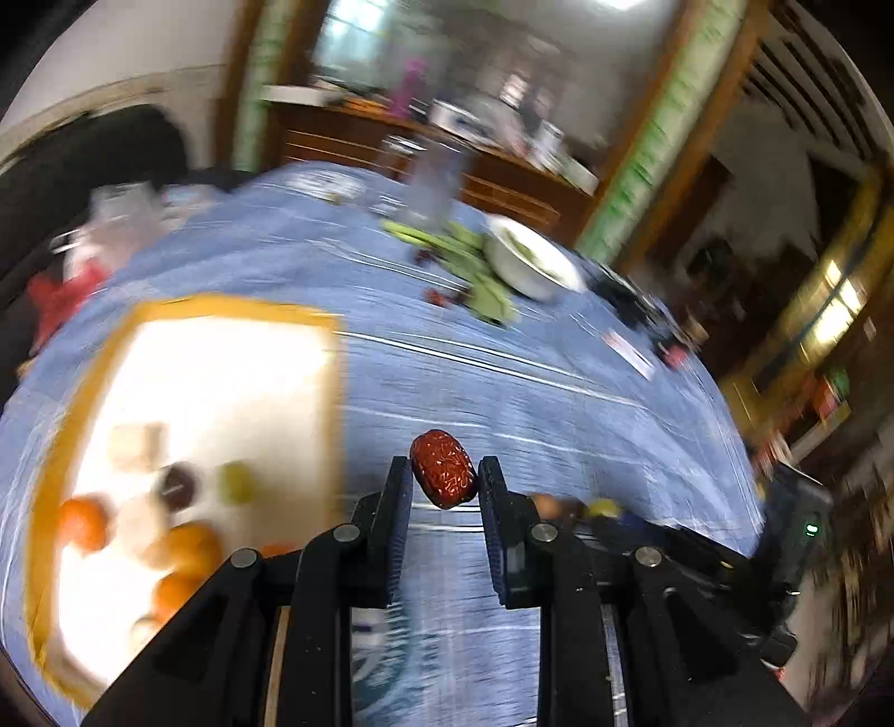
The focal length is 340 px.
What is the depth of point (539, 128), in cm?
91.8
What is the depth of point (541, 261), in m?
0.472
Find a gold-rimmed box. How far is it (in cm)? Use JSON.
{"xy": [335, 358], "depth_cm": 22.3}
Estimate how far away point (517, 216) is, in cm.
105.8
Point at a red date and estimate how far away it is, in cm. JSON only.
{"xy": [443, 469], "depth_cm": 11.6}
